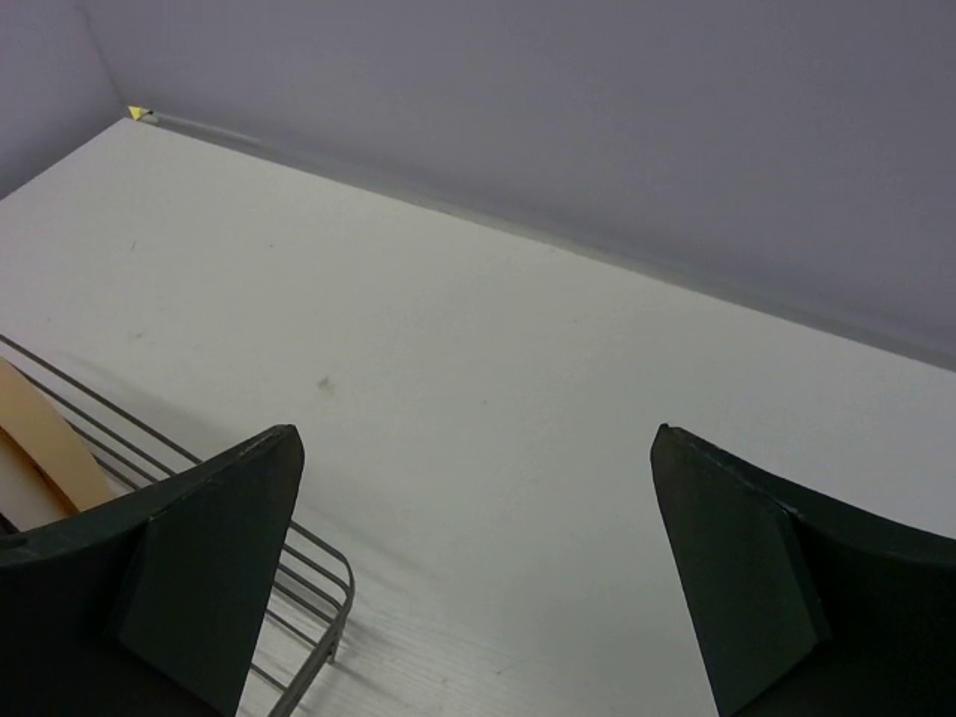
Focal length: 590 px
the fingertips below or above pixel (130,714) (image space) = above
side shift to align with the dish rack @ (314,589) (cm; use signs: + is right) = -11
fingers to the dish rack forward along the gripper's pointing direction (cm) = 6
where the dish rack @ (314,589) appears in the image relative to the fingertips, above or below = below
